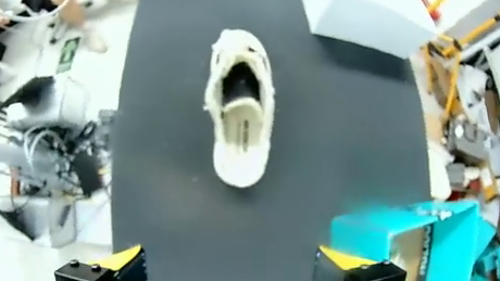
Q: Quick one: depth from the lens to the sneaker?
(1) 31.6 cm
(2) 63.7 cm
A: 1
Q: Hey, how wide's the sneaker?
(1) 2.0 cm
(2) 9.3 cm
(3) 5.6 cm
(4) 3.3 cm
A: 2
